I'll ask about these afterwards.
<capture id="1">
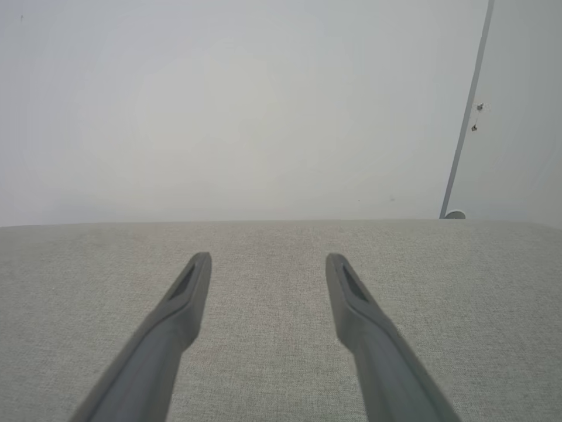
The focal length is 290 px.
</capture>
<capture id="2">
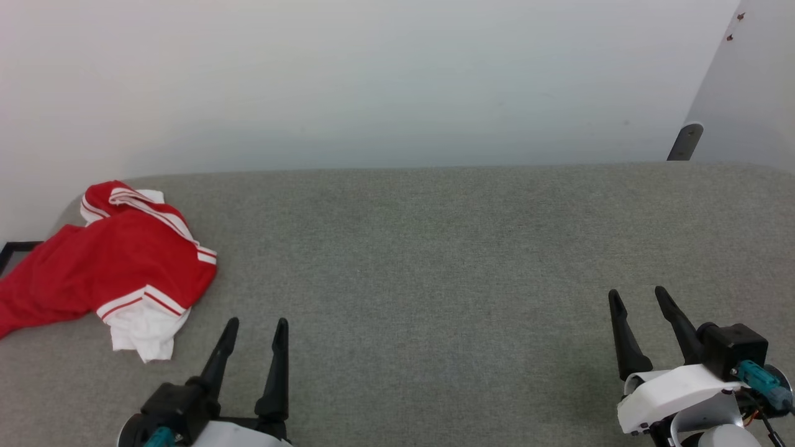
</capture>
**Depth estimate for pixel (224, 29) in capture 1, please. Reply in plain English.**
About 18.6 inches from the camera.

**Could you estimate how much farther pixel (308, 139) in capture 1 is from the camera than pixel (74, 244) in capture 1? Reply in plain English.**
It's 5.5 inches deeper.

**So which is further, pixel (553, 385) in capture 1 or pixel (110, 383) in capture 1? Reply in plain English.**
Pixel (553, 385) in capture 1 is deeper.

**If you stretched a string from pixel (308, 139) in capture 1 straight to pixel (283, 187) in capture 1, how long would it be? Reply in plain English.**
I get 4.3 inches.

